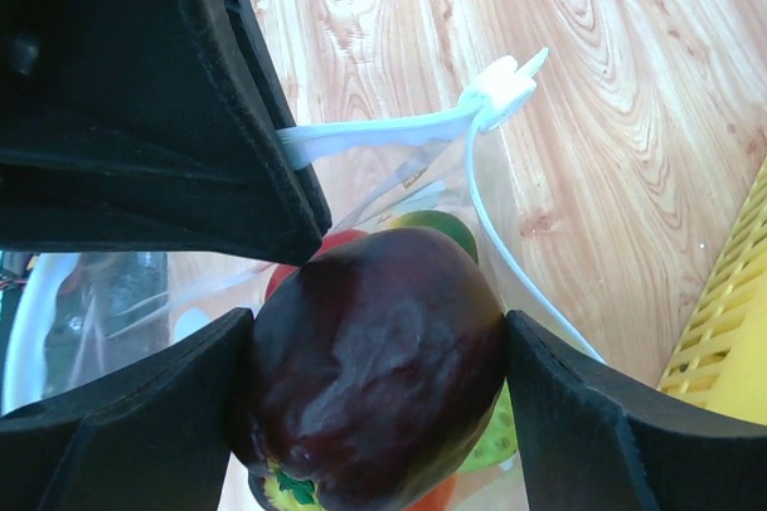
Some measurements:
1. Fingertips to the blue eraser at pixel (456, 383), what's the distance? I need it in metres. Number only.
not in frame
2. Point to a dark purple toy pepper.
(372, 376)
